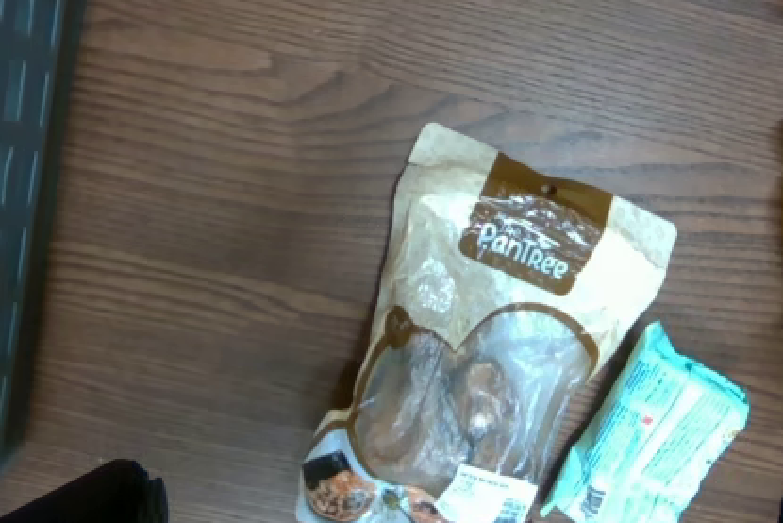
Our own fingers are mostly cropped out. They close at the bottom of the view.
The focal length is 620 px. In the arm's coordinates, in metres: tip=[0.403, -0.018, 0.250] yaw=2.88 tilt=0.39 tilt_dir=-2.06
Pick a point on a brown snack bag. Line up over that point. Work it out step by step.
Brown snack bag: pixel (527, 257)
Where the gripper would land: (412, 311)
Gap right in the picture ≈ 0.063 m
Gap up in the picture ≈ 0.027 m
Picture right, in the arm's axes = (cos(yaw), sin(yaw)) = (cos(2.88), sin(2.88)) = (-0.966, 0.259)
Picture up, in the arm's axes = (-sin(yaw), cos(yaw)) = (-0.259, -0.966)
Move = gap right · picture right + gap up · picture up = 0.063 · (-0.966, 0.259) + 0.027 · (-0.259, -0.966) = (-0.068, -0.010) m
Goal = tip + move = (0.403, -0.018) + (-0.068, -0.010) = (0.335, -0.028) m
Distance to move = √((-0.068)² + (-0.010)²) = 0.069 m
Lined up before moving (within 0.02 m)? 0.069 ≥ 0.02, so no
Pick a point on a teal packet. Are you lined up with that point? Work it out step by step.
Teal packet: pixel (665, 427)
Where the gripper would land: (412, 311)
Gap right in the picture ≈ 0.140 m
Gap up in the picture ≈ -0.066 m
Picture right, in the arm's axes = (cos(yaw), sin(yaw)) = (cos(2.88), sin(2.88)) = (-0.966, 0.259)
Picture up, in the arm's axes = (-sin(yaw), cos(yaw)) = (-0.259, -0.966)
Move = gap right · picture right + gap up · picture up = 0.140 · (-0.966, 0.259) + (-0.066) · (-0.259, -0.966) = (-0.118, 0.100) m
Goal = tip + move = (0.403, -0.018) + (-0.118, 0.100) = (0.285, 0.082) m
Distance to move = √((-0.118)² + 0.100²) = 0.155 m
Lined up (within 0.02 m)? 0.155 ≥ 0.02, so no
